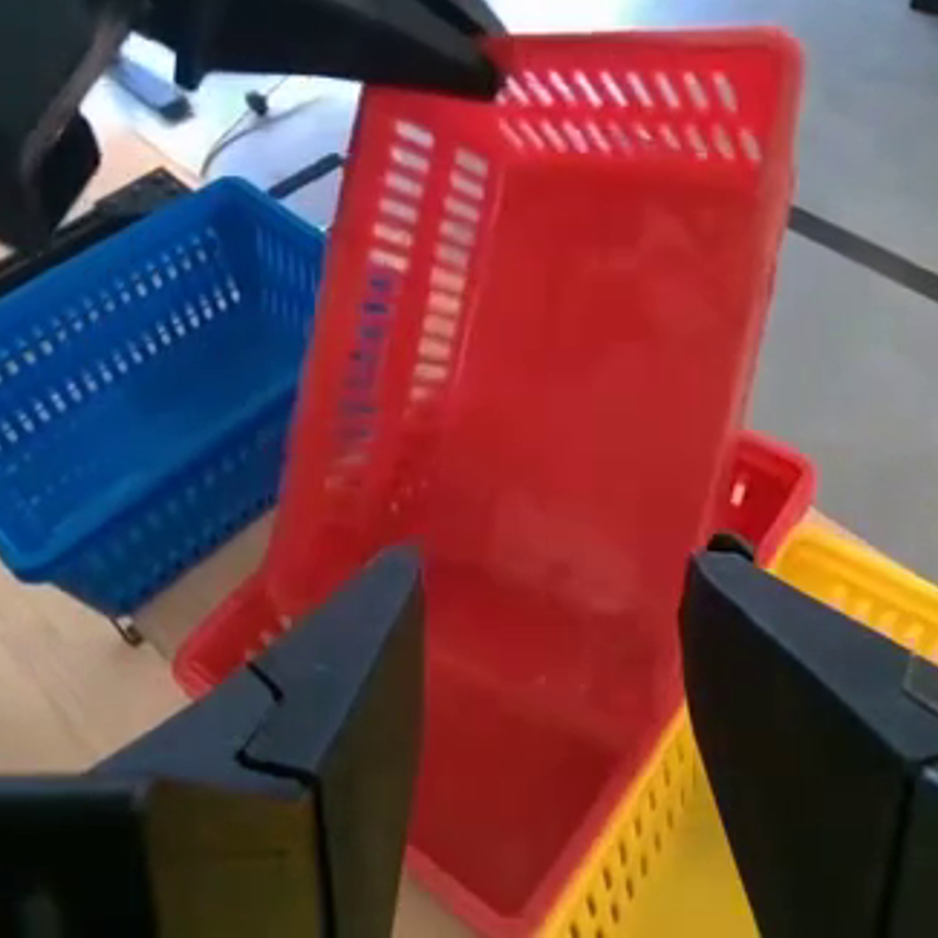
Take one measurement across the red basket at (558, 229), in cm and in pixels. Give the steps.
Physical size ≈ 13.8 cm
Edge pixels: (302, 401), (723, 502)
Size in the image = √((723 − 302)² + (502 − 401)²) = 433 px
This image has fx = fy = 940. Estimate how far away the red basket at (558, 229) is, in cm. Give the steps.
Distance from the camera = focal length × physical size ÷ size in the image = 940 × 13.8 ÷ 433 = 30.0 cm
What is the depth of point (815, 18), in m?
2.475
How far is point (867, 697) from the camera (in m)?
0.070
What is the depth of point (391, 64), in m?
0.286
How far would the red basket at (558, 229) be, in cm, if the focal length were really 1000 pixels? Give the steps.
Distance from the camera = focal length × physical size ÷ size in the image = 1000 × 13.8 ÷ 433 = 31.9 cm
